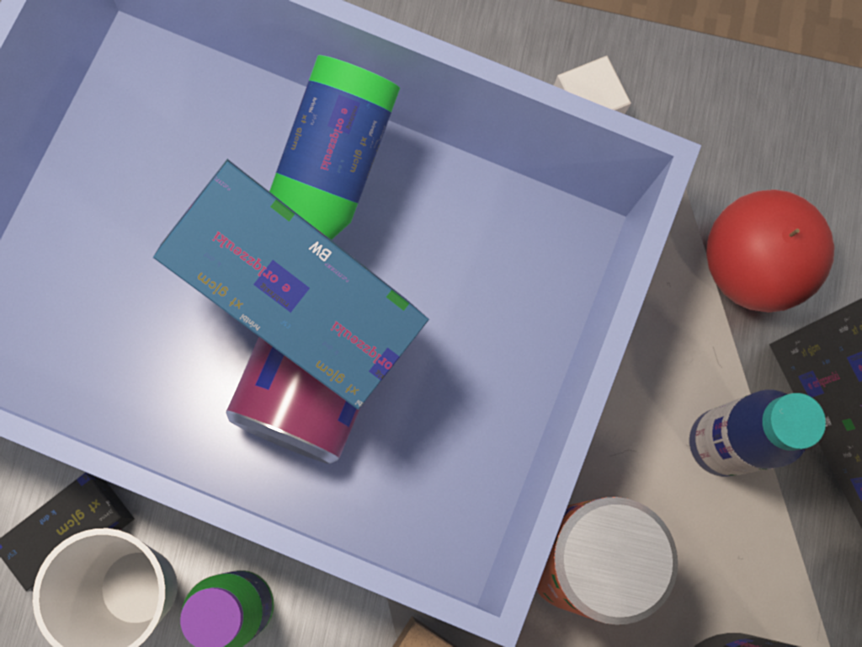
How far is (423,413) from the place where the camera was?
695 millimetres

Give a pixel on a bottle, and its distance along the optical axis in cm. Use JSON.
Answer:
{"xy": [333, 143], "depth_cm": 59.8}

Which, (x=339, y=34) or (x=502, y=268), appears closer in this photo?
(x=339, y=34)

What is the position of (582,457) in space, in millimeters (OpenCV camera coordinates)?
(81, 72, 577)

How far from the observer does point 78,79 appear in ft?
2.361

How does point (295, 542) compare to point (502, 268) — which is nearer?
point (295, 542)

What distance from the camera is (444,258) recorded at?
2.350 feet

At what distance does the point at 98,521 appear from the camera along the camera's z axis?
0.633m

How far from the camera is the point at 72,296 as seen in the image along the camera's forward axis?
2.286 ft

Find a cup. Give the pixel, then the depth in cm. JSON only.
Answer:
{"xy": [103, 590], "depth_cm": 66.0}

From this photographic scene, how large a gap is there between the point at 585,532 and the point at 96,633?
0.282m

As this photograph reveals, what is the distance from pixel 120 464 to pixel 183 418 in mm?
123

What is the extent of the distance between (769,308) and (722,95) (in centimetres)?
16.7

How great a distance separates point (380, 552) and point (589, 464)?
0.146 m

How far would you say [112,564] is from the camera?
0.664 metres

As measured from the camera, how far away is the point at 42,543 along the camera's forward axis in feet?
2.061

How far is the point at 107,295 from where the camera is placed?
69.8cm

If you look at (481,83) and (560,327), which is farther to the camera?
(560,327)

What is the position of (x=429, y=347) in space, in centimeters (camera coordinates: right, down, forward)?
(-0.1, 1.6, 70.3)
